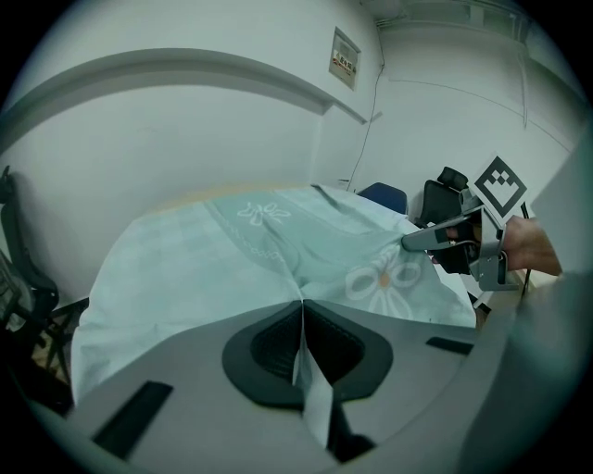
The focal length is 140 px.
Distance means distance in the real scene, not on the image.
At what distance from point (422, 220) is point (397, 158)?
29.61 inches

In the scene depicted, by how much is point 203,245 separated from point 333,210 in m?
0.390

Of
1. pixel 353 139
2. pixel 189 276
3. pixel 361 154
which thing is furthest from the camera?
pixel 361 154

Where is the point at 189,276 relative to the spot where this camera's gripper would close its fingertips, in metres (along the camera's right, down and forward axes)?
(-0.153, 0.002, 0.045)

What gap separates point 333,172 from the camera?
1482mm

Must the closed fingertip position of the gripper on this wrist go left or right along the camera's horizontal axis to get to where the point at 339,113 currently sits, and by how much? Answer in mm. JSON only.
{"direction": "right", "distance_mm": 399}

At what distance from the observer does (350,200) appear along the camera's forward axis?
58.4cm

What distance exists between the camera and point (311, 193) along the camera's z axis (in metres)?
0.579

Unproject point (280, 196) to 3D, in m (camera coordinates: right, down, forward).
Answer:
(-0.064, -0.137, 0.490)

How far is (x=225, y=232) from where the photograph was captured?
0.236m

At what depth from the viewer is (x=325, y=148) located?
1.246m

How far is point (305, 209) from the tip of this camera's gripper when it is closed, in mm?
347

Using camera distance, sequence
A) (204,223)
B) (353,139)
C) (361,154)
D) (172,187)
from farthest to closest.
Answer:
(361,154) → (353,139) → (172,187) → (204,223)

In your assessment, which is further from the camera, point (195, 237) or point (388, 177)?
point (388, 177)

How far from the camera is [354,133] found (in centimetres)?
134.8

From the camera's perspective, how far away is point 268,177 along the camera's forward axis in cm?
109.6

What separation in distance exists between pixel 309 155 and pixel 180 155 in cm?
106.5

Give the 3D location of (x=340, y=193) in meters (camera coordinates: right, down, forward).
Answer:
(0.213, -0.210, 0.668)

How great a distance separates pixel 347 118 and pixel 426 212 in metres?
1.259

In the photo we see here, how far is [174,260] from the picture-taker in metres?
0.160

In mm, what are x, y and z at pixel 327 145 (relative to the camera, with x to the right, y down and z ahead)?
(293, -887, 1238)

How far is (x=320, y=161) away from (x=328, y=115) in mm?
457

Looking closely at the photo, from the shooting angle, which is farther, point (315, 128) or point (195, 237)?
point (315, 128)

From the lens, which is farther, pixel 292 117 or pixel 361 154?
pixel 361 154

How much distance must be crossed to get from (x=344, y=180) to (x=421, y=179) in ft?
2.978

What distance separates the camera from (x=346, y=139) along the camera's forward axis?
132.7cm
